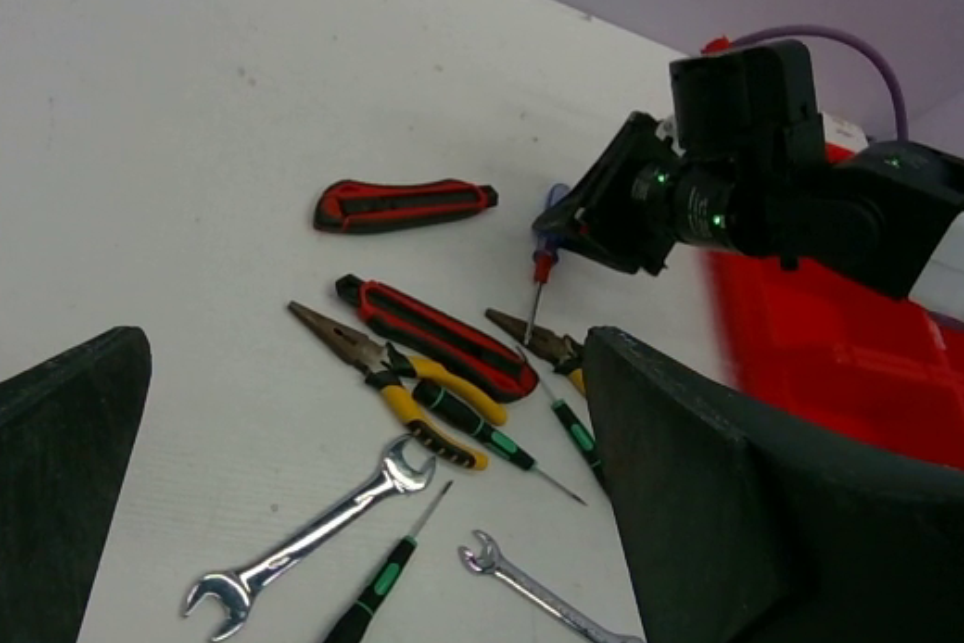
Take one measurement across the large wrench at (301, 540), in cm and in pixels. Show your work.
Real span ≈ 13.4 cm
Opposite edges: (220, 603), (406, 461)
Apparent span = √((406 - 220)² + (603 - 461)²) = 234 px
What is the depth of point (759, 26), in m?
0.798
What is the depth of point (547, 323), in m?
0.557
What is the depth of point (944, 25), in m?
0.795
